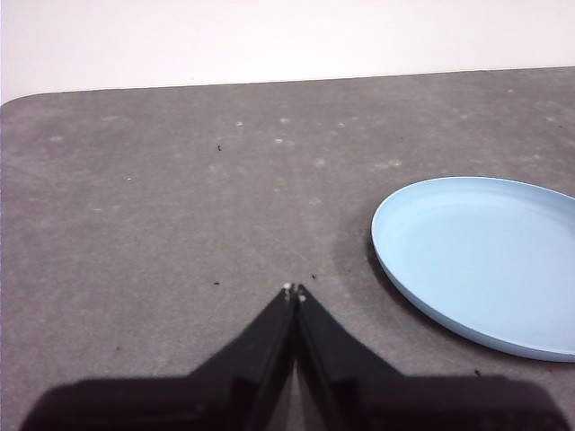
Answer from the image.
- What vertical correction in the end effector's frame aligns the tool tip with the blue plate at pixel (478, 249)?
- Shift 2.7 inches down.
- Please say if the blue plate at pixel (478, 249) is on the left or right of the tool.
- Confirmed: right.
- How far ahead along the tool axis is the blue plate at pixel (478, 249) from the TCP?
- Still 7.2 inches.
